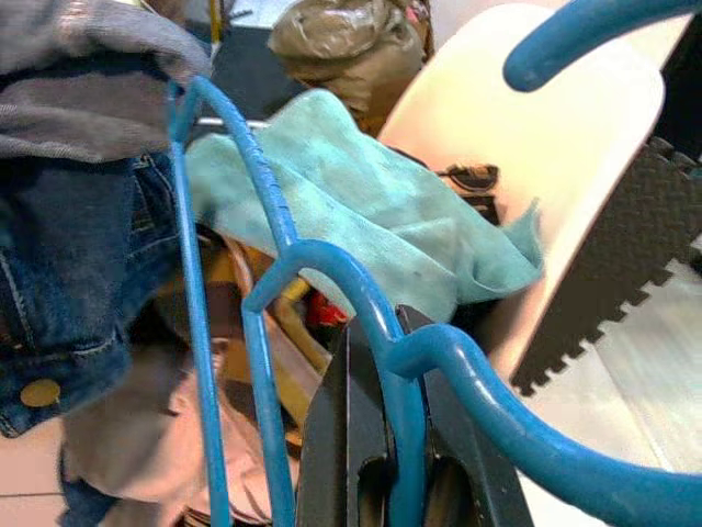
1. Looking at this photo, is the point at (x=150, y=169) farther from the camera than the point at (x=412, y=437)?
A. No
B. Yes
B. Yes
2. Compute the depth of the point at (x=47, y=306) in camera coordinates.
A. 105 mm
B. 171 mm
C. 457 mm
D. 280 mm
D. 280 mm
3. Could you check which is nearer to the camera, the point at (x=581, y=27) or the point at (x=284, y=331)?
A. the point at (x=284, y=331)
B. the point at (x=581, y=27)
B. the point at (x=581, y=27)
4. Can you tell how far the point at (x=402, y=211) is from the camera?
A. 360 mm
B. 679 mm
A. 360 mm
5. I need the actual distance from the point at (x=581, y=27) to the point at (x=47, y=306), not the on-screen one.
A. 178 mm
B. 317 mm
B. 317 mm
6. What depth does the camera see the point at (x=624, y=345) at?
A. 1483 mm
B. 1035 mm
B. 1035 mm
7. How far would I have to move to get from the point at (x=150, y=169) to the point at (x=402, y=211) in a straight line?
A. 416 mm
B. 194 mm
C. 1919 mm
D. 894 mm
B. 194 mm
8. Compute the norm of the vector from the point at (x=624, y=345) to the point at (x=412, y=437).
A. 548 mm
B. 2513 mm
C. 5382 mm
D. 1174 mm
D. 1174 mm
